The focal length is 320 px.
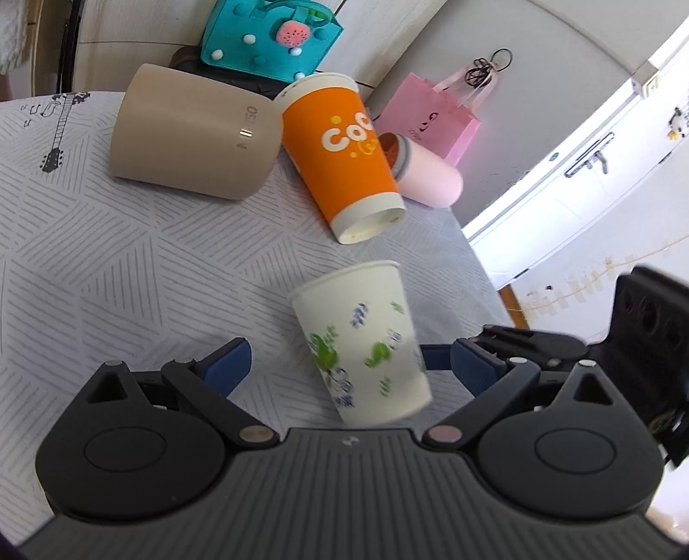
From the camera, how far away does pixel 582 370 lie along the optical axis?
0.08 m

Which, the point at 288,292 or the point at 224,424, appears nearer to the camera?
the point at 224,424

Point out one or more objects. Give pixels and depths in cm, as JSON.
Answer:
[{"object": "table", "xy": [107, 267], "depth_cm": 14.3}, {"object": "orange cup", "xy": [344, 142], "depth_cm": 23.0}]

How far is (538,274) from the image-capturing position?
5.463 ft

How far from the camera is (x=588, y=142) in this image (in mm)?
676

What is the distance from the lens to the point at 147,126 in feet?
0.45

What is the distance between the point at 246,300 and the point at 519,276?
1924 mm

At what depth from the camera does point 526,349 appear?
19.1 centimetres

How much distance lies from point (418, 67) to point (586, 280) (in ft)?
4.65

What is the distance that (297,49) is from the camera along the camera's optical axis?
24.79 inches

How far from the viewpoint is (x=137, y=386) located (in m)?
0.07

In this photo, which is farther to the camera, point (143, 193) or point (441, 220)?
point (441, 220)

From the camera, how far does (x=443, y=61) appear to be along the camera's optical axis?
0.92 m

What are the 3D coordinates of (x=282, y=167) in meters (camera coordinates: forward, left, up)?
(0.270, 0.058, 0.086)

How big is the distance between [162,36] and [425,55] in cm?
88.3

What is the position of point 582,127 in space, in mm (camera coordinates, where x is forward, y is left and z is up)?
(617, -617, 360)

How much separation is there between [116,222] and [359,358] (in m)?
0.16

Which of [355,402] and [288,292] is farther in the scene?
[288,292]
